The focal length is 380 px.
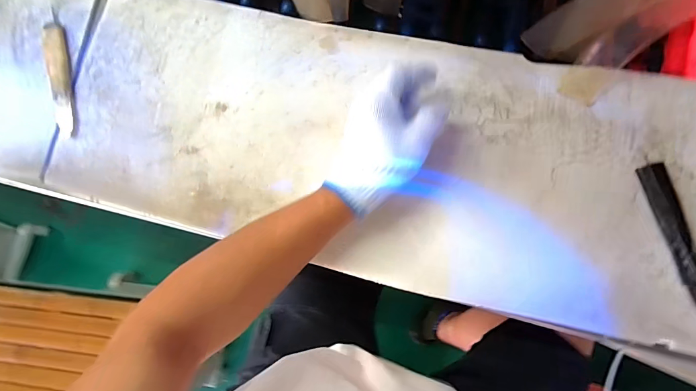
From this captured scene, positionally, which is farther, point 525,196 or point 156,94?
point 156,94

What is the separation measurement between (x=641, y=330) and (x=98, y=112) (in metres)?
0.705

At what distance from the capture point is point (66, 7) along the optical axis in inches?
21.11

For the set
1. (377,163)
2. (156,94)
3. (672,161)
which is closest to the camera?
(377,163)

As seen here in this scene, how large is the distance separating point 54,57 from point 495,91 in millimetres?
587

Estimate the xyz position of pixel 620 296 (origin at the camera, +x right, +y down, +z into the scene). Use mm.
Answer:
(294, 109, 414)

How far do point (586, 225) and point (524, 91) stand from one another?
6.62 inches

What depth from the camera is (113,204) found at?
49.5 cm

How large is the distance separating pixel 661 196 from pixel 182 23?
62.1 centimetres

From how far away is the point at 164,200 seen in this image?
487 millimetres

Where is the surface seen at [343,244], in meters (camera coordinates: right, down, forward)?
(-0.005, 0.057, 0.443)

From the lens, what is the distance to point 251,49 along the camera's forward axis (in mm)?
494

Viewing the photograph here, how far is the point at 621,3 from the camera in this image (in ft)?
1.136

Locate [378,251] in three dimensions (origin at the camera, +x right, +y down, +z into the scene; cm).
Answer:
(3.6, 6.6, 44.7)

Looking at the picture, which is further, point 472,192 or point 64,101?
point 64,101

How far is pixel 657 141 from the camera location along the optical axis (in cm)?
42.8

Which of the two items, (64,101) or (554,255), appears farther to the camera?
(64,101)

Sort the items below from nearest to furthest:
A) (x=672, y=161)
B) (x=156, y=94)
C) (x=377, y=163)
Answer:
(x=377, y=163) → (x=672, y=161) → (x=156, y=94)

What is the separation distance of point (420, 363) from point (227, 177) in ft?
2.563

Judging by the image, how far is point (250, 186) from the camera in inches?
18.40

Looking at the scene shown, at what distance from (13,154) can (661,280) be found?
0.813 m

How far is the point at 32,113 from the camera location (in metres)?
0.721

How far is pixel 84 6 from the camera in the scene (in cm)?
53.1
